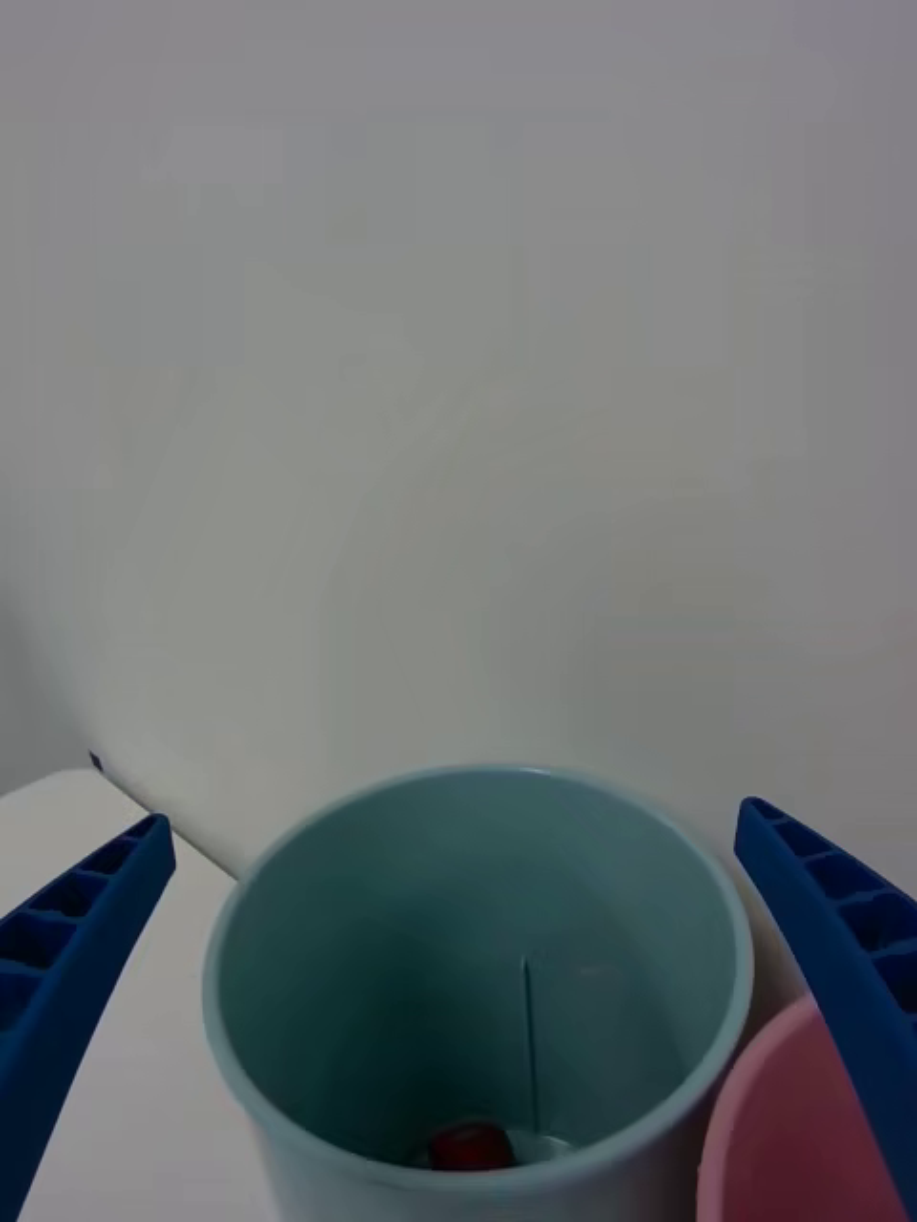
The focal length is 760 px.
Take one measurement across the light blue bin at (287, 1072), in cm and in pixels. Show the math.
Actual size ≈ 15.3 cm
Edge pixels: (203, 994), (751, 994)
Size in the image = 751 − 203 = 548 px
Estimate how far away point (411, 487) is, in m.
0.319
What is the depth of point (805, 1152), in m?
0.192
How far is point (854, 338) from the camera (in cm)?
19.0
